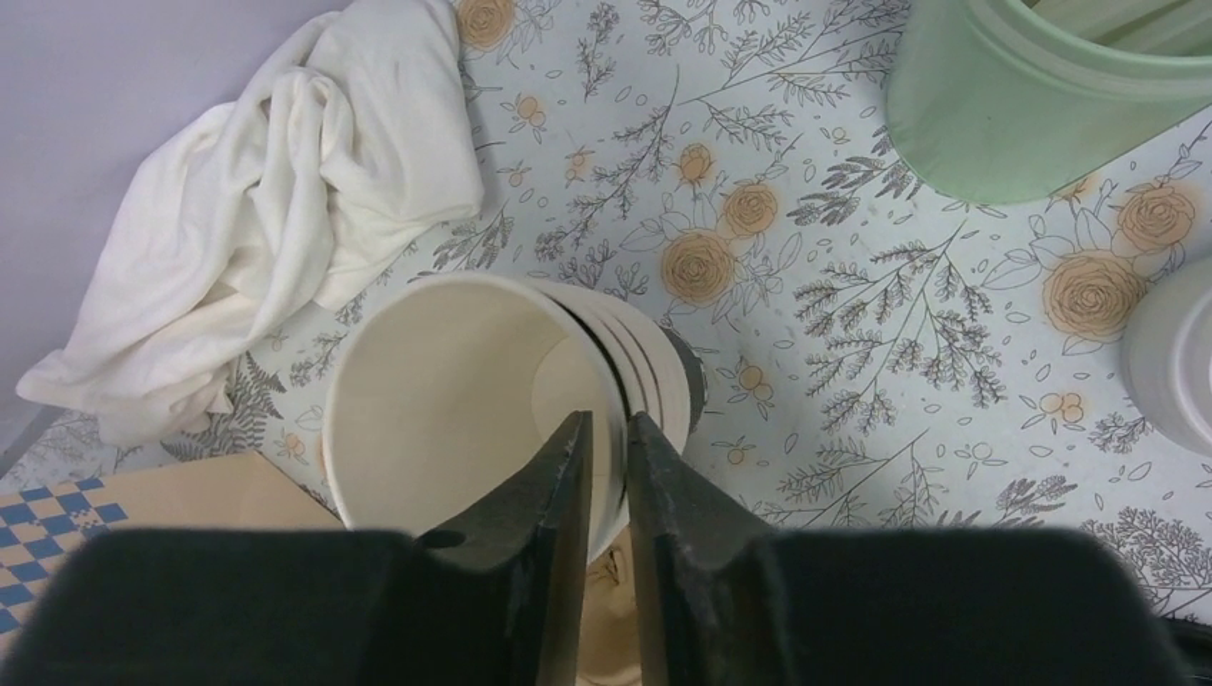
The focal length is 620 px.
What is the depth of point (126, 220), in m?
0.378
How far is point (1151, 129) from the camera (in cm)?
18.5
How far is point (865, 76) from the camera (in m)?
0.306
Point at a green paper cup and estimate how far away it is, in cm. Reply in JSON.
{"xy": [1024, 103], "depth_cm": 18.2}
